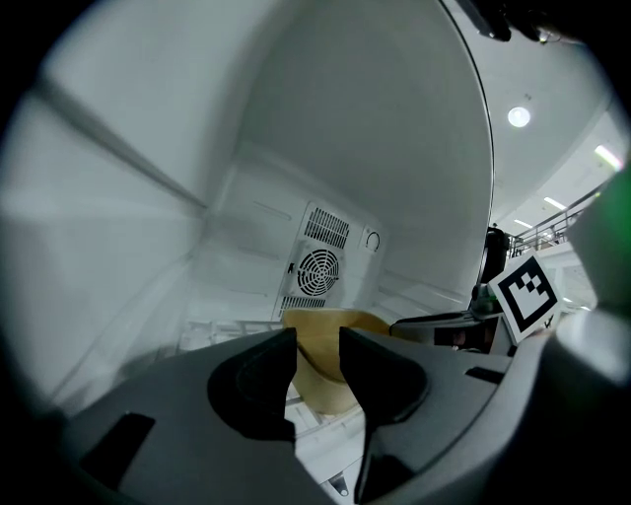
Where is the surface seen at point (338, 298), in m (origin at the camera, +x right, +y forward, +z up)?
(0.043, 0.300, -0.091)

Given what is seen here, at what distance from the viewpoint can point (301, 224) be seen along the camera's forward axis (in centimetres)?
21.9

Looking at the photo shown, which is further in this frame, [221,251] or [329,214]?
[329,214]

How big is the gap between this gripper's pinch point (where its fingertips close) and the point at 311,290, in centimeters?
13.7

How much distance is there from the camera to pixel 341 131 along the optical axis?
0.353ft

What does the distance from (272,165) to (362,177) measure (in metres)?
0.117

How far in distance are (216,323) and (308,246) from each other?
17.8 centimetres

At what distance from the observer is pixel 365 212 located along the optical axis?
0.892ft

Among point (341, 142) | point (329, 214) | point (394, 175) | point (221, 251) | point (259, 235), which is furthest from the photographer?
point (329, 214)

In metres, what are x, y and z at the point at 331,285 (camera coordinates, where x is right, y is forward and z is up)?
(0.026, 0.272, -0.058)

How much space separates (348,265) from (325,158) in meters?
0.200

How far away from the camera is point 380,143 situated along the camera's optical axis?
10.8 cm

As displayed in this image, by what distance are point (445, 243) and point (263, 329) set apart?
1.214 feet

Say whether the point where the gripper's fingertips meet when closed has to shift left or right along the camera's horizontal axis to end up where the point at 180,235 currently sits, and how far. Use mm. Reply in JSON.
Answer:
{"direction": "left", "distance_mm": 92}

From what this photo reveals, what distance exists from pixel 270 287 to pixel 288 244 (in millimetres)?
70

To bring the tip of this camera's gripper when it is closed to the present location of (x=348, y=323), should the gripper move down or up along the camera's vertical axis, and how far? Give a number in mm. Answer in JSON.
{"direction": "down", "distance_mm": 32}

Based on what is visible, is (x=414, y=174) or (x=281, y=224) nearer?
(x=414, y=174)

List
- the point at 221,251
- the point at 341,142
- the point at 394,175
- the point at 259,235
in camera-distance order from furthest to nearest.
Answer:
the point at 259,235
the point at 221,251
the point at 394,175
the point at 341,142

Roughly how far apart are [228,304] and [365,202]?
0.862 feet

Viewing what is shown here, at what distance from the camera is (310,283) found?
0.240 meters

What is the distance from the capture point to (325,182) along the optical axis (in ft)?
0.690

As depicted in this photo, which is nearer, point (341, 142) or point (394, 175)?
point (341, 142)

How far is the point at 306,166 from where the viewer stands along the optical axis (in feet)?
0.589

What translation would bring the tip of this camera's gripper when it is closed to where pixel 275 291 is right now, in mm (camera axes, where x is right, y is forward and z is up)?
(-73, 110, -4)

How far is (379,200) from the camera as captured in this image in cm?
21.6

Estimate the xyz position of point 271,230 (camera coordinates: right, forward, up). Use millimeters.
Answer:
(-63, 197, 33)

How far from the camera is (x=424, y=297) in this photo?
0.253m
